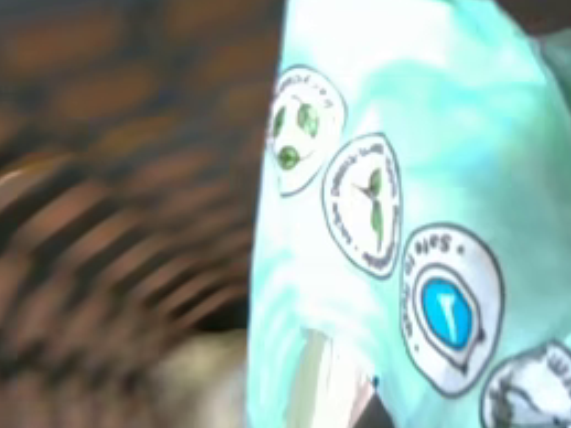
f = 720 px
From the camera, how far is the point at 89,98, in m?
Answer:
0.201m
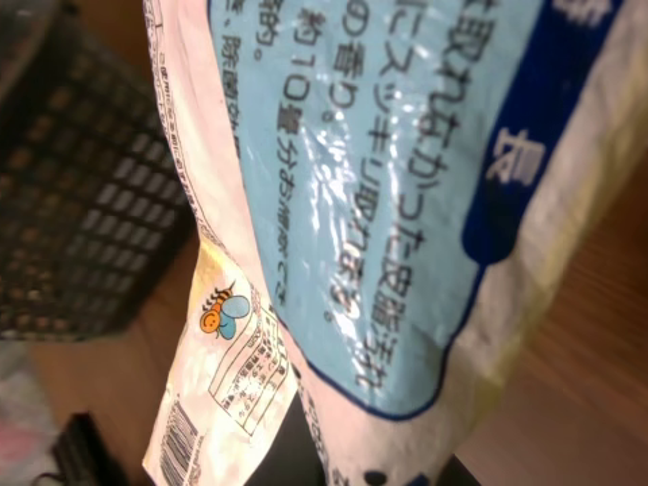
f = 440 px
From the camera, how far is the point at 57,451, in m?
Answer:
0.611m
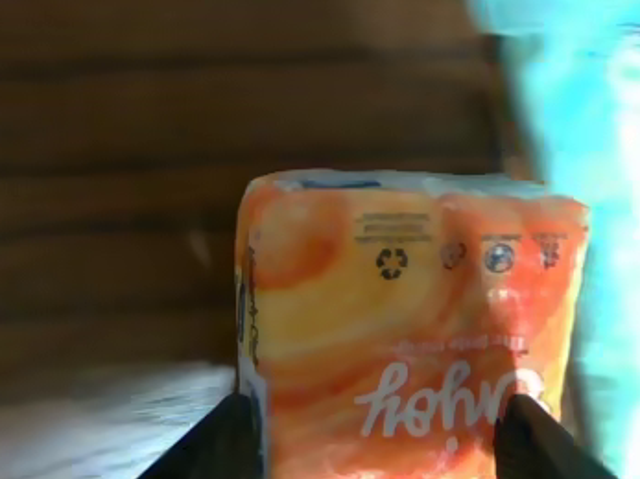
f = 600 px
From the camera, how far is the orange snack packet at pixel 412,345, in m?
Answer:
0.083m
